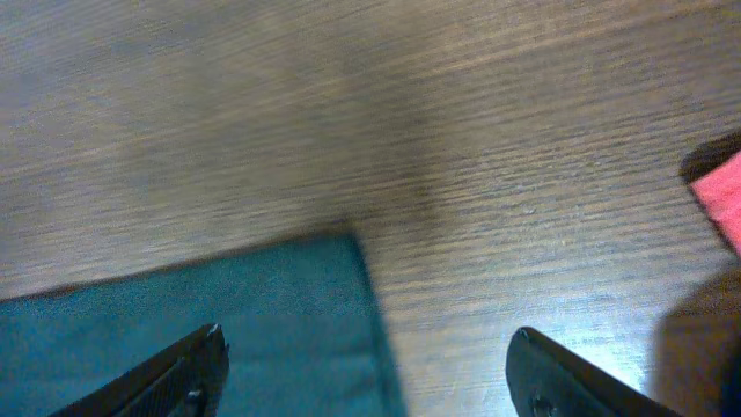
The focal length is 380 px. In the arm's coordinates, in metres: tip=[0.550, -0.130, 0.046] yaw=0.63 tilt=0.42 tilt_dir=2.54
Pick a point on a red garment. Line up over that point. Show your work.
Red garment: at (716, 189)
Going straight down, the gripper lands at: (386, 296)
Gap right in the picture ≈ 0.105 m
Gap up in the picture ≈ 0.040 m
Picture right, in the arm's axes = (cos(yaw), sin(yaw)) = (cos(0.63), sin(0.63)) = (0.808, 0.589)
Picture up, in the arm's axes = (-sin(yaw), cos(yaw)) = (-0.589, 0.808)
Move = gap right * picture right + gap up * picture up = 0.105 * (0.808, 0.589) + 0.040 * (-0.589, 0.808) = (0.061, 0.094) m
Target = tip + move = (0.550, -0.130) + (0.061, 0.094) = (0.611, -0.036) m
Length of the move = sqrt(0.061^2 + 0.094^2) = 0.112 m
Lined up to begin with (within 0.02 m)? 0.112 >= 0.02, so no
